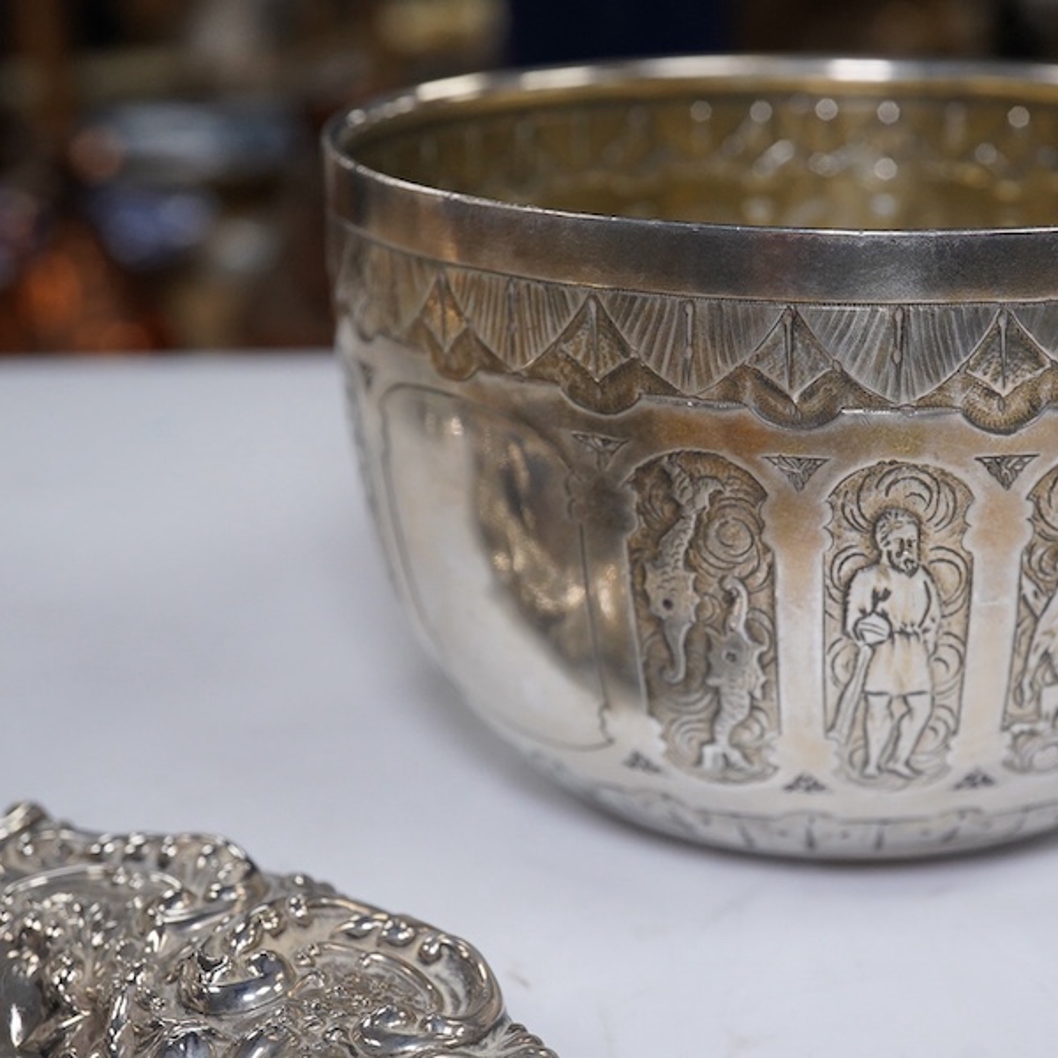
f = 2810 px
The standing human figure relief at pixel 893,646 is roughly 15 mm across.
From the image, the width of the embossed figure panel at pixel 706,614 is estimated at 22 mm.
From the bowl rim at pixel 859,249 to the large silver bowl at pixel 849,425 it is 28 mm.
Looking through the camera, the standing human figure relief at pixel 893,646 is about 461 mm away.
